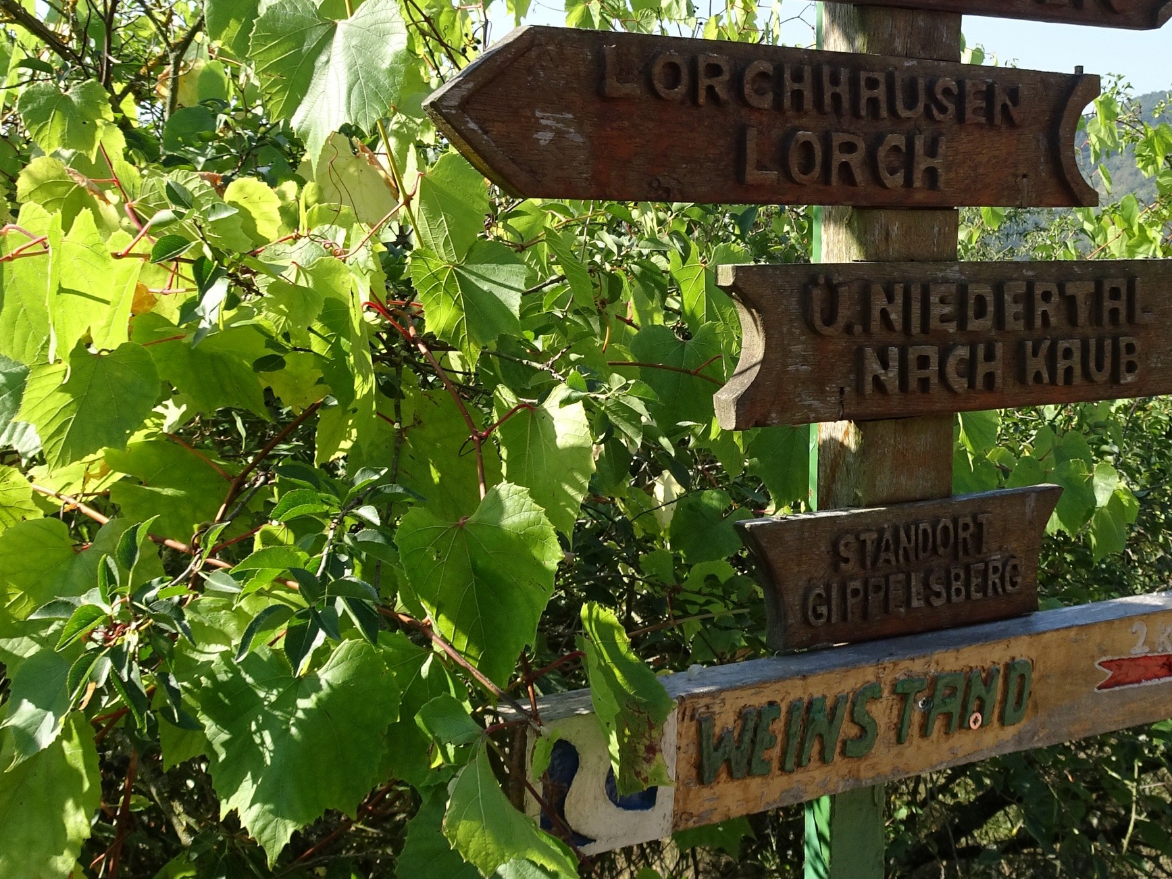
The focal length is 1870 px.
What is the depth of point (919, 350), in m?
1.72
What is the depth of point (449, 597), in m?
1.32
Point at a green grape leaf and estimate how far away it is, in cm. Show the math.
Location: (294, 736)
Endpoints: (219, 796), (384, 665)
Apparent size = √((384 - 219)² + (796 - 665)²) = 211 px
Actual size ≈ 14.3 cm
Depth = focal length × actual size / apparent size = 1870 × 14.3 / 211 = 126.7 cm
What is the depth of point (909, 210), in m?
1.72
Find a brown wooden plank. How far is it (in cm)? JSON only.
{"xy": [898, 707], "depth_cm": 170.2}
